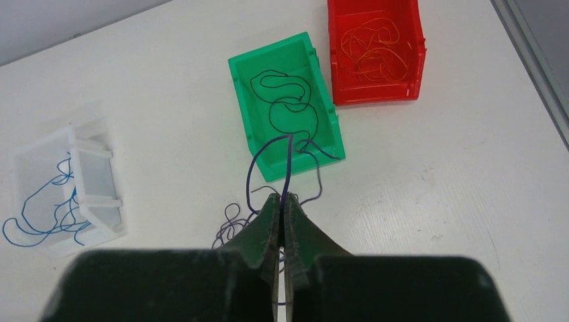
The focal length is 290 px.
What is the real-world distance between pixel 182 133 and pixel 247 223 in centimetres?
19.2

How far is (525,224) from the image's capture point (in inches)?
15.02

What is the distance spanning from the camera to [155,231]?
1.536ft

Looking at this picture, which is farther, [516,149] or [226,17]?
[226,17]

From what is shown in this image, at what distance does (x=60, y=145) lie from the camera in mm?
471

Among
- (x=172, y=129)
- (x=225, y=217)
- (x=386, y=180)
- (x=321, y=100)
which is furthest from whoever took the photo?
(x=172, y=129)

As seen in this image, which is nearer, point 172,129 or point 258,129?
point 258,129

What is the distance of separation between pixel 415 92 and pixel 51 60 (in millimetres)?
680

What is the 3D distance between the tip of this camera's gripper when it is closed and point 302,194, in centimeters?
29.3

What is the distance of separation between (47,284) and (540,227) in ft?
2.470

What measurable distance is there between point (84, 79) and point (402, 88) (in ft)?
1.874

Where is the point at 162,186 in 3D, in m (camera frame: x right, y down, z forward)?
(-0.204, 0.039, 0.481)

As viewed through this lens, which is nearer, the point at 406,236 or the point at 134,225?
the point at 406,236

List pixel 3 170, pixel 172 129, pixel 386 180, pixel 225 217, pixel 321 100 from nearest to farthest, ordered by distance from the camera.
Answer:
pixel 321 100 → pixel 386 180 → pixel 225 217 → pixel 172 129 → pixel 3 170

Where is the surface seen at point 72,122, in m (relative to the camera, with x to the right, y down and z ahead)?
(-0.399, -0.077, 0.537)

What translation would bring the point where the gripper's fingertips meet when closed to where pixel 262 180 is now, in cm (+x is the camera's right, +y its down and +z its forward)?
(-3.5, 0.8, 30.5)

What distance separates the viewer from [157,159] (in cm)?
49.2

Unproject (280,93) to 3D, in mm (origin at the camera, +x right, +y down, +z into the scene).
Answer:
(-7, -114, 471)

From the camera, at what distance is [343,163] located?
1.437 ft

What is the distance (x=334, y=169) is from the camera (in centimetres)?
43.8

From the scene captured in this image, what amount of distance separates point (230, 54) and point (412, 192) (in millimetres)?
374

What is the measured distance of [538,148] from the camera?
39.6 cm

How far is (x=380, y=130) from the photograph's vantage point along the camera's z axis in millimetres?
438

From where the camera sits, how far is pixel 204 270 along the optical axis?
32 millimetres

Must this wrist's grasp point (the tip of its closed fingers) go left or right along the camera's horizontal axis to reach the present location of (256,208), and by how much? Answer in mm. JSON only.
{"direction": "left", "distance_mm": 42}

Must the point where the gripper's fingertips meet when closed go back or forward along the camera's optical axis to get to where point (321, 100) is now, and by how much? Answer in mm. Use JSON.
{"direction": "forward", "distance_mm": 244}

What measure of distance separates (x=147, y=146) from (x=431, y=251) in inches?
18.72
